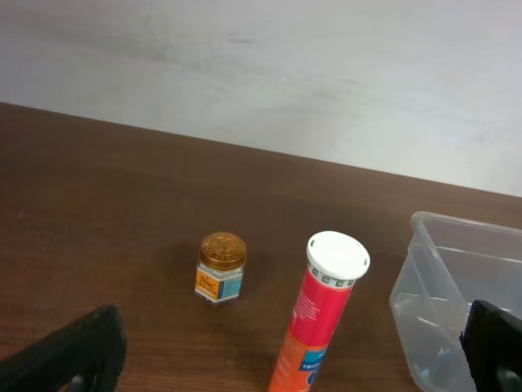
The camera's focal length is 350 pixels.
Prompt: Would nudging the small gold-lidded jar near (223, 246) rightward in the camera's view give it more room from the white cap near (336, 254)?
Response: No.

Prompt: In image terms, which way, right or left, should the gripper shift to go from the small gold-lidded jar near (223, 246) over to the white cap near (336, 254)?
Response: Right.

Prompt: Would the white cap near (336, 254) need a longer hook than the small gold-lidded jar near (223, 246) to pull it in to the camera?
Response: No.

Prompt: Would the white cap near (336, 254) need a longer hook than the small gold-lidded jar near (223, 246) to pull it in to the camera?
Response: No.

